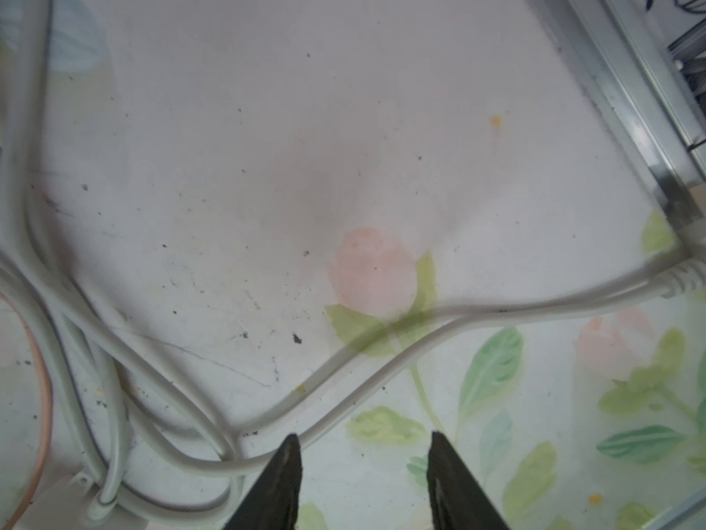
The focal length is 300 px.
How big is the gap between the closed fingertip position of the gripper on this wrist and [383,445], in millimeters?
82

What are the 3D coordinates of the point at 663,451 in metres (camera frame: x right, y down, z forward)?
(0.183, 0.102, 0.161)

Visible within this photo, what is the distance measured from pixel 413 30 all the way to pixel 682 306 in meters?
0.18

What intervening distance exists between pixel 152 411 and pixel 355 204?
5.88 inches

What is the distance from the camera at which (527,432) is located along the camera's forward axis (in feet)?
0.52

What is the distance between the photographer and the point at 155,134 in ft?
0.45

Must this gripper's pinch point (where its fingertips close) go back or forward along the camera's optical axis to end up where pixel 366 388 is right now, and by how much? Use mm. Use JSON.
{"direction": "forward", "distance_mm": 64}

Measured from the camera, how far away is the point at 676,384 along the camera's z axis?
153 millimetres

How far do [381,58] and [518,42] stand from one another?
0.06 meters

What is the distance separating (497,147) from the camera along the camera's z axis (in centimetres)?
13.5

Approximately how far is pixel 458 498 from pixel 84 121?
19.0 centimetres

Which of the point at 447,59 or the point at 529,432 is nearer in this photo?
the point at 447,59

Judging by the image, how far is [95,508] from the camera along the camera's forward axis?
156mm

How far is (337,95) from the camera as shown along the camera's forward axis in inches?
5.21

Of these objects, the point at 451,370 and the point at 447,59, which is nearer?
the point at 447,59

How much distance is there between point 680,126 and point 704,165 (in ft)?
0.09

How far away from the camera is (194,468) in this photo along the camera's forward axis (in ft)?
0.52

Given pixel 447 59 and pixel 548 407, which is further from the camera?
pixel 548 407

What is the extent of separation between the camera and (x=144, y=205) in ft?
0.46

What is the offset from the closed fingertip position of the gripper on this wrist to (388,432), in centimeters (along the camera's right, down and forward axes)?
(1.8, 3.2, 6.9)

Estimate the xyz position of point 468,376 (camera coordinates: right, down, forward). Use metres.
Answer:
(0.062, 0.056, 0.154)

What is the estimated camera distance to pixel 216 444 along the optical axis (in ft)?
0.52

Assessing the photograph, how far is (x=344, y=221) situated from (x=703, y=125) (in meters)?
0.23

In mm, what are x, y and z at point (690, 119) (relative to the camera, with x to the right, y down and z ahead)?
(204, -82, 175)

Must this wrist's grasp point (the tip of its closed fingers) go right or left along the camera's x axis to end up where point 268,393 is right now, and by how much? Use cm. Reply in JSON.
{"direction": "left", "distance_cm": 4.8}
